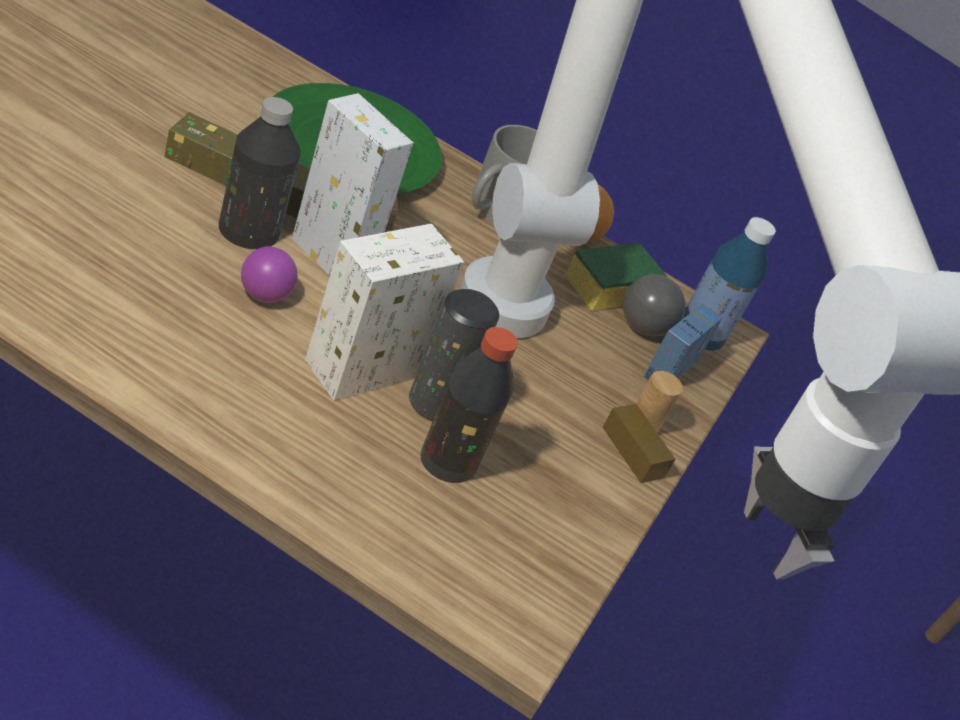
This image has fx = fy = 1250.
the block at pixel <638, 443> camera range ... 4.1 ft
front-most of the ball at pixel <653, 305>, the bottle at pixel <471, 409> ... the bottle
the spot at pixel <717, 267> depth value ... 4.5 ft
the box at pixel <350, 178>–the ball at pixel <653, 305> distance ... 1.2 ft
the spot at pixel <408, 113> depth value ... 5.1 ft
